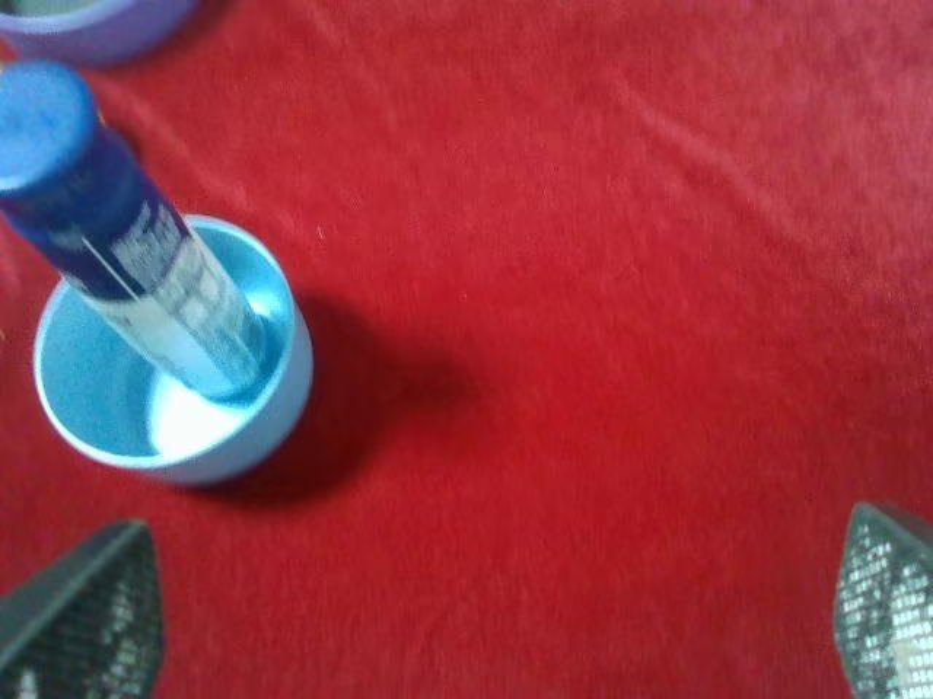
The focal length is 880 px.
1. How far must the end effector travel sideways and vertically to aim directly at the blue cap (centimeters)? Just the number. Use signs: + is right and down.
(-13.1, -4.2)
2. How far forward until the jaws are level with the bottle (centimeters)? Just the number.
17.7
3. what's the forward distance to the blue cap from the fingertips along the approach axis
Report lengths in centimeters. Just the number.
18.2
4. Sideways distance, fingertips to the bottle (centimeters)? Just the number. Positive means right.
-12.4
